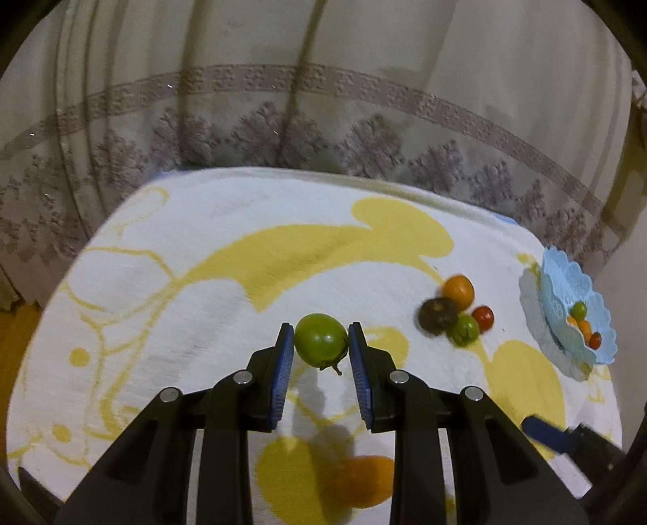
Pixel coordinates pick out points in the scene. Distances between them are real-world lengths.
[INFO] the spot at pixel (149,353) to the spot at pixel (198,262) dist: 9.8 centimetres
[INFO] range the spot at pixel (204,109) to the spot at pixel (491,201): 63.8 centimetres
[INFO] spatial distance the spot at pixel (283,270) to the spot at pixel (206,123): 32.8 centimetres
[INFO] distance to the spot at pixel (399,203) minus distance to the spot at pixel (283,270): 14.6 centimetres
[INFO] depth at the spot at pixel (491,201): 48.0 centimetres
